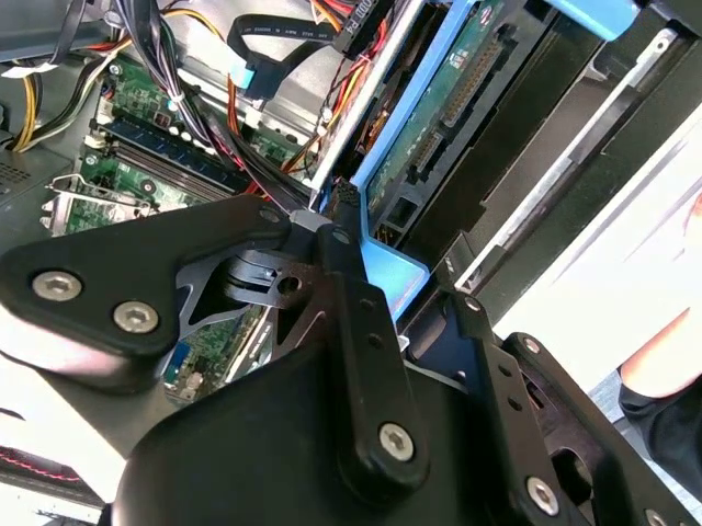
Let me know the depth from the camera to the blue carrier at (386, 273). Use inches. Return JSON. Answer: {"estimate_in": 5.3}
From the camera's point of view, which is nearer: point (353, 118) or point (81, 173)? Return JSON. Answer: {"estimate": "point (353, 118)"}
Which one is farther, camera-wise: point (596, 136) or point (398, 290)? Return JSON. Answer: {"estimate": "point (596, 136)"}
